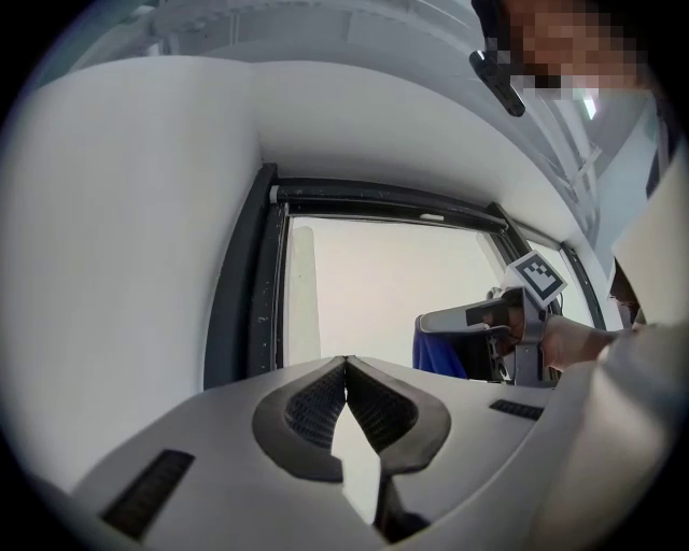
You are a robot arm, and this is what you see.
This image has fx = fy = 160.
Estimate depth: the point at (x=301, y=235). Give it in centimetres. It's 40.3 centimetres away.
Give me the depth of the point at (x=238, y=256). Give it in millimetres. Its depth is about 220 millimetres.
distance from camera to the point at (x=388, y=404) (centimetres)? It's 6.5 centimetres away.
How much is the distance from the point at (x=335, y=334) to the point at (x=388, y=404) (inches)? approx 9.9 inches
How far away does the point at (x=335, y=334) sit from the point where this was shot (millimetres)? The camera is 308 millimetres from the point at (x=335, y=334).
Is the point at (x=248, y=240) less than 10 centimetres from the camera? no
